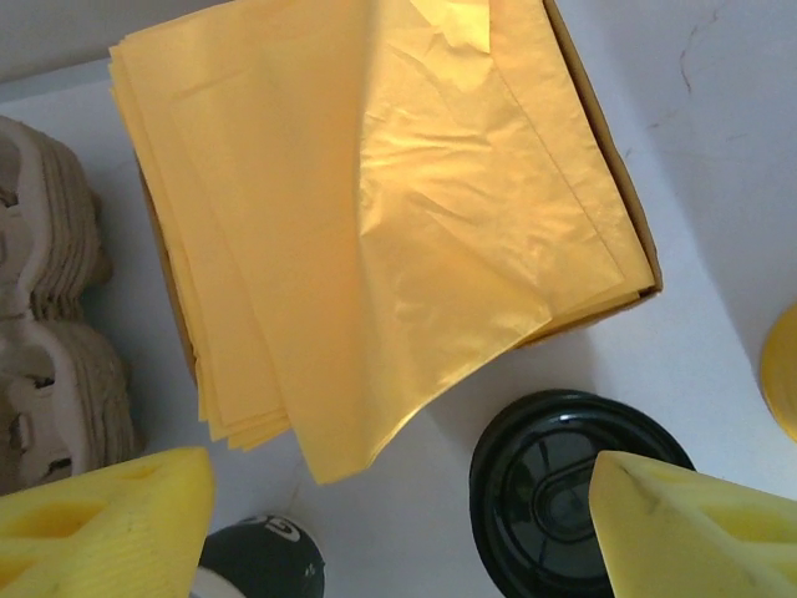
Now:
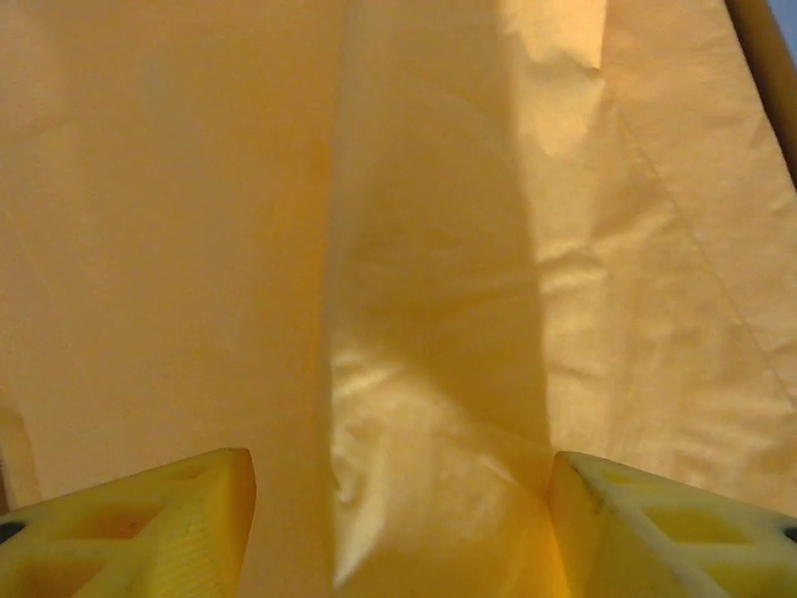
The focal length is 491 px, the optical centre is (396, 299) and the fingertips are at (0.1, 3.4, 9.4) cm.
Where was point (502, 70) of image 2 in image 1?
[434, 49]
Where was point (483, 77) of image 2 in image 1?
[426, 53]
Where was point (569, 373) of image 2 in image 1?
[475, 191]
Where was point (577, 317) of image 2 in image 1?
[477, 165]
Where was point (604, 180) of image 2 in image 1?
[491, 105]
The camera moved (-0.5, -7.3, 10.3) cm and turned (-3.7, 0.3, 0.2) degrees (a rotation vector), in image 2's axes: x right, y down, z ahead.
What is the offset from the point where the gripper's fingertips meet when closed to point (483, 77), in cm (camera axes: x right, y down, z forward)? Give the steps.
Match in image 1: (426, 53)
Lens distortion: small
Corrected for the turn = (426, 53) rotated by (3.7, -0.3, -0.2) degrees = (423, 12)
Disparity in y = 12 - 77 = -65 px
Pixels from centre = 12 - 299 = -287 px
Depth = (focal length * move down - pixels from centre * move ahead) / disparity = (491 * (-7.3) - (-287) * 10.3) / (-65) = (-3584.3 - (-2956.1)) / (-65) = -628.2 / (-65) = 9.7 cm
Right of the camera = (x - centre x) * depth / focal length = (483 - 396) * 9.7 / 491 = 1.7 cm
Down from the camera = (y - centre y) * depth / focal length = (77 - 299) * 9.7 / 491 = -4.4 cm
From the fingertips = (right, down, depth) - fingertips = (1.7, -4.4, 9.7) - (0.1, 3.4, 9.4) = (1.6, -7.8, 0.3) cm
Between the fingers? no
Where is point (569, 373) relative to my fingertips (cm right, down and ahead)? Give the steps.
Match in image 1: (475, 191)
Lens distortion: small
Corrected for the turn = (475, 191) rotated by (3.7, -0.3, -0.2) degrees = (473, 157)
Disparity in y = 157 - 373 = -216 px
Pixels from centre = 157 - 299 = -142 px
Depth = (focal length * move down - pixels from centre * move ahead) / disparity = (491 * (-7.3) - (-142) * 10.3) / (-216) = (-3584.3 - (-1462.6)) / (-216) = -2121.7 / (-216) = 9.8 cm
Right of the camera = (x - centre x) * depth / focal length = (569 - 396) * 9.8 / 491 = 3.5 cm
Down from the camera = (y - centre y) * depth / focal length = (373 - 299) * 9.8 / 491 = 1.5 cm
From the fingertips = (right, down, depth) - fingertips = (3.5, 1.5, 9.8) - (0.1, 3.4, 9.4) = (3.4, -1.9, 0.4) cm
Between the fingers? maybe
